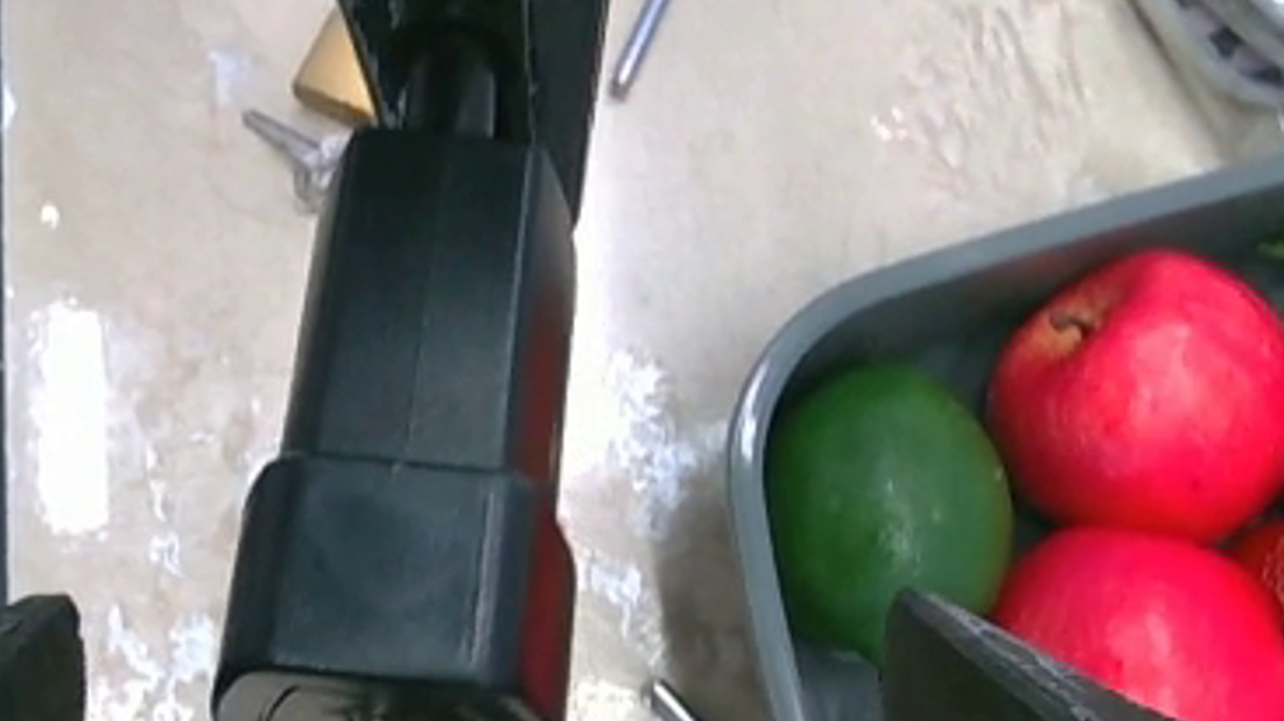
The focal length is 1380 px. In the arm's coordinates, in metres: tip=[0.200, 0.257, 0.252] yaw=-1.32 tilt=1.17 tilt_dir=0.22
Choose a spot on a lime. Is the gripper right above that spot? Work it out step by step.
Lime: pixel (890, 488)
Where the gripper would land: (480, 624)
Gap right in the picture ≈ 0.113 m
Gap up in the picture ≈ 0.065 m
Picture right, in the arm's axes = (cos(yaw), sin(yaw)) = (cos(-1.32), sin(-1.32)) = (0.248, -0.969)
Picture up, in the arm's axes = (-sin(yaw), cos(yaw)) = (0.969, 0.248)
Move = gap right * picture right + gap up * picture up = 0.113 * (0.248, -0.969) + 0.065 * (0.969, 0.248) = (0.091, -0.093) m
New position = tip + move = (0.200, 0.257) + (0.091, -0.093) = (0.291, 0.164) m
Length of the move = sqrt(0.091^2 + (-0.093)^2) = 0.130 m
Lined up (within 0.02 m)? 0.130 >= 0.02, so no
